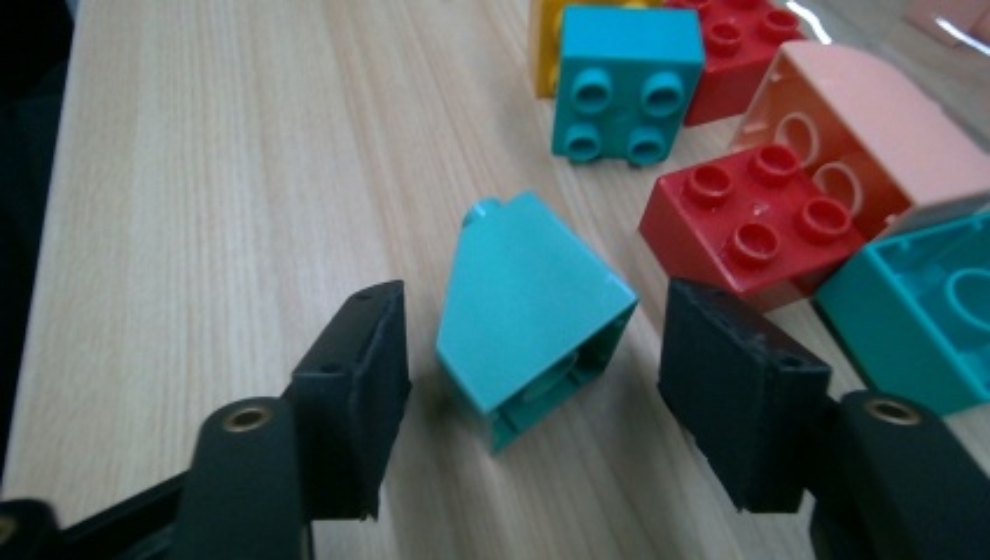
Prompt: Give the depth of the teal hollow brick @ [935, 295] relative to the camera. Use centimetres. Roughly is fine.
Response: 9 centimetres

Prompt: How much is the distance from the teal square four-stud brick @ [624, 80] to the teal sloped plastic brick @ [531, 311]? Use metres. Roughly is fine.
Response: 0.07 metres

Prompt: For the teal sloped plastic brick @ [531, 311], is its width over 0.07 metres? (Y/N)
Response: N

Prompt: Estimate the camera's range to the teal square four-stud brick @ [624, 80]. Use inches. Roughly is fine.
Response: 5 inches

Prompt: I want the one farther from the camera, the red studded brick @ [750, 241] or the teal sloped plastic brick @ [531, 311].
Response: the red studded brick

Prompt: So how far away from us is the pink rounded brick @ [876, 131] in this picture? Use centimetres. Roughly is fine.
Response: 10 centimetres

